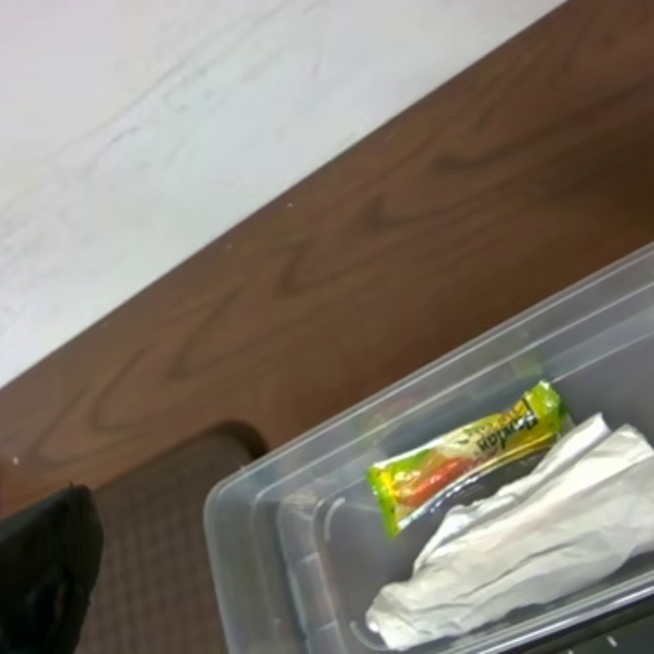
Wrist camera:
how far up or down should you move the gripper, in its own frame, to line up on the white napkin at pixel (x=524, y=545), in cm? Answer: down by 18.0 cm
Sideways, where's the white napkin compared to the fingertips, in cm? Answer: right by 7.8 cm
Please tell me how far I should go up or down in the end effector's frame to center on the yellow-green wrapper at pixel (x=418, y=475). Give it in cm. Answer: down by 16.6 cm
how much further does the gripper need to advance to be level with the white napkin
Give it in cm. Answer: 17.8 cm
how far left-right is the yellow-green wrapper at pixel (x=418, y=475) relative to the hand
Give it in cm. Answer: right by 2.0 cm
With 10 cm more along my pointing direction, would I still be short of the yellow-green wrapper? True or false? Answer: true
